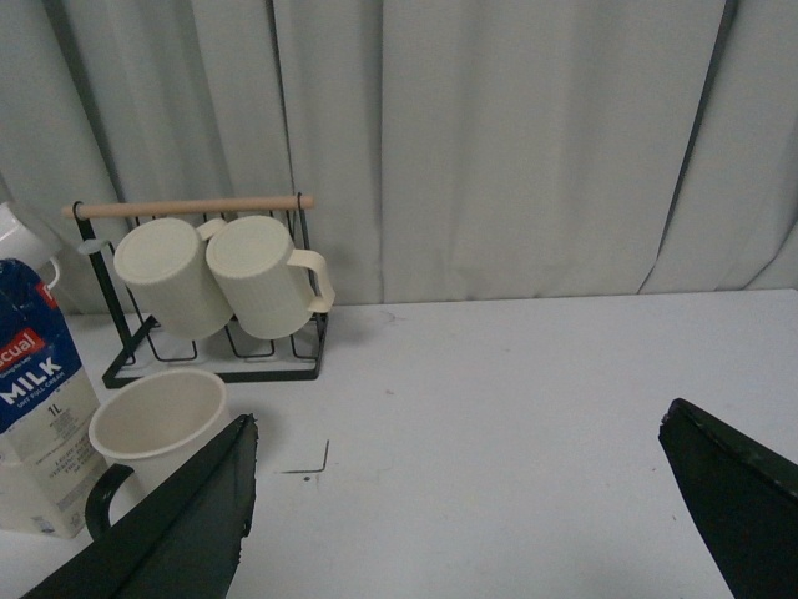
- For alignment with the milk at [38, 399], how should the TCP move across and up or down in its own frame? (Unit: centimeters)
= left 24.3, down 14.3
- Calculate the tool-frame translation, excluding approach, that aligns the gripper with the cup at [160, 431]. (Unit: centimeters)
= left 20.4, down 22.1
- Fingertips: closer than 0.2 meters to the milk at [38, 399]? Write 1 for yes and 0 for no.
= 0
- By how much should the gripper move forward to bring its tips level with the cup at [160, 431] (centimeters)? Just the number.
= 22.1
